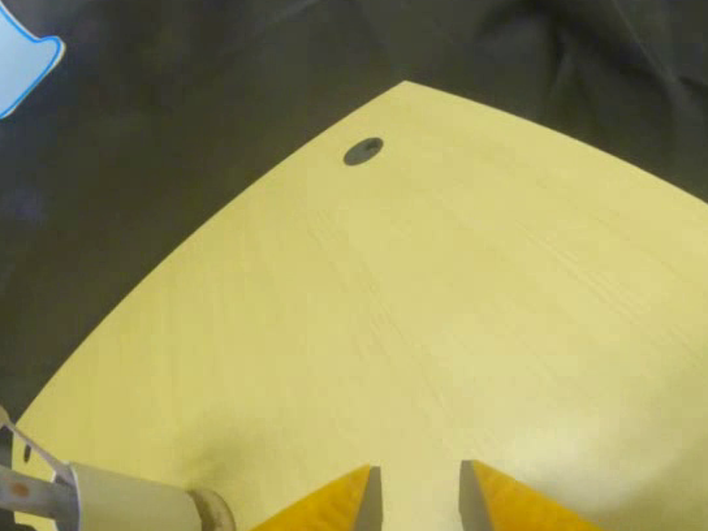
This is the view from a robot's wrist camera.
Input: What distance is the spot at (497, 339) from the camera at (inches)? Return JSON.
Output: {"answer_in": 9.6}
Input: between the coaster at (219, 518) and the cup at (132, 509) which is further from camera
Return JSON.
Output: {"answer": "coaster"}
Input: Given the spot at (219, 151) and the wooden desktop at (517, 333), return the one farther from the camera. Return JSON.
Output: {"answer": "spot at (219, 151)"}
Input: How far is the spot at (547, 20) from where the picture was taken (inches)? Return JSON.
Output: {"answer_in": 18.4}
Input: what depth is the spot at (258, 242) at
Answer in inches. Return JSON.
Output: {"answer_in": 18.7}
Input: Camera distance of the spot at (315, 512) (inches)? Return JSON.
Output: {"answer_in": 4.0}
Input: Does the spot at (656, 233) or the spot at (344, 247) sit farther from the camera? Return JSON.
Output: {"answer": "spot at (344, 247)"}
